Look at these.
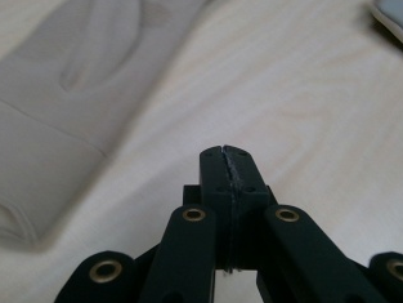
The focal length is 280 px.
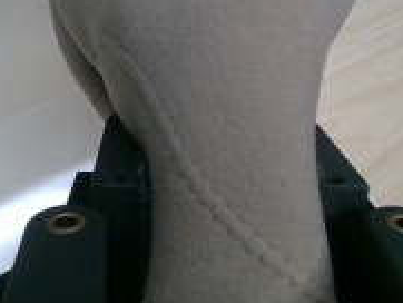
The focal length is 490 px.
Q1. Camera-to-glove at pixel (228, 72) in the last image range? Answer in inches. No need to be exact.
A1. 3 inches

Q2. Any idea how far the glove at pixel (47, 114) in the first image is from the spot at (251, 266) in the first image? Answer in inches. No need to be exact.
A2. 6 inches

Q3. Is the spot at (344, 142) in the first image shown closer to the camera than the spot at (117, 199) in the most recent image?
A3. no

